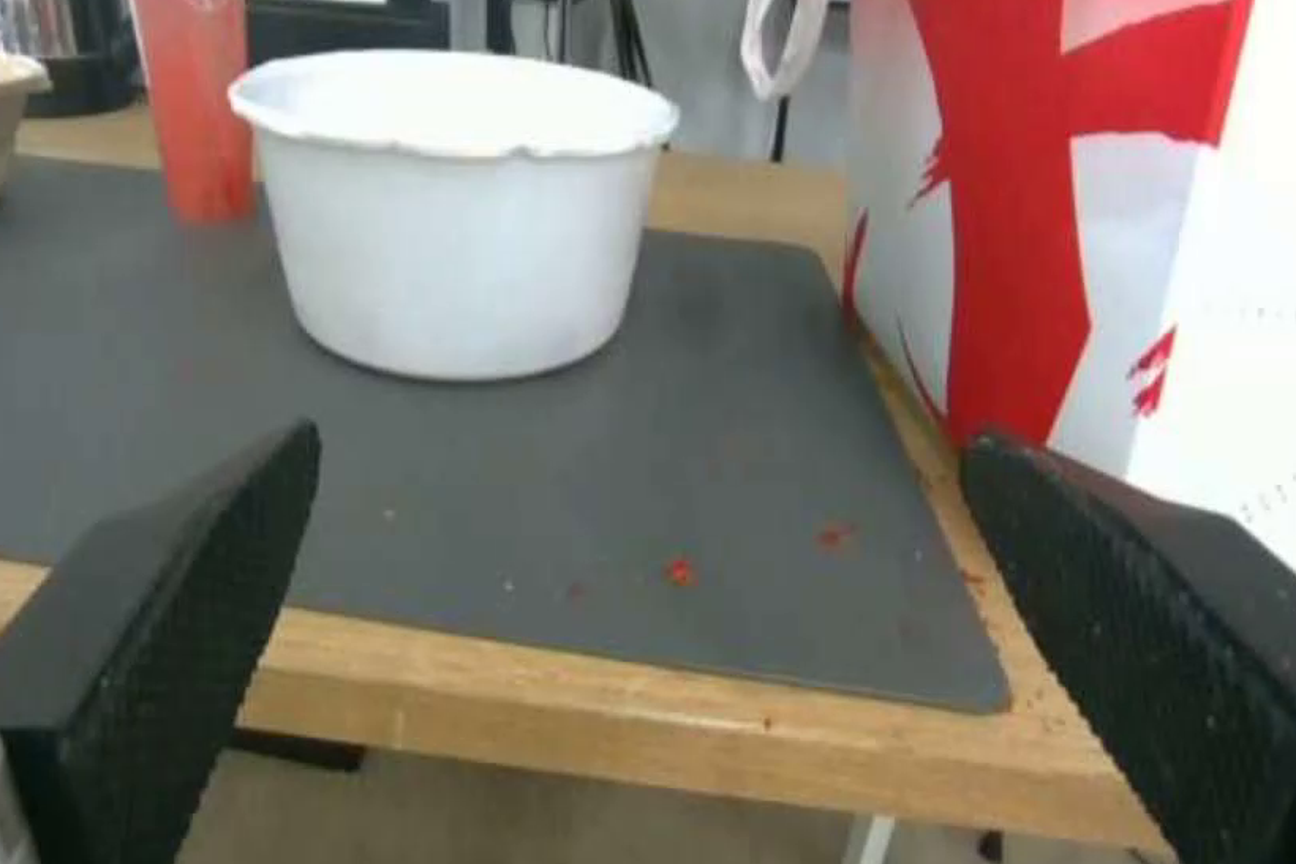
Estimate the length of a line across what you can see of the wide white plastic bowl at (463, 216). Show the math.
Physical size: about 18.1 cm
Edge pixels: (270, 205), (641, 227)
Size in pixels = sqrt((641 - 270)^2 + (227 - 205)^2) = 372 px
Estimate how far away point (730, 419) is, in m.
0.371
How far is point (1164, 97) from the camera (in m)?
0.226
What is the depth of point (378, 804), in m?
1.177
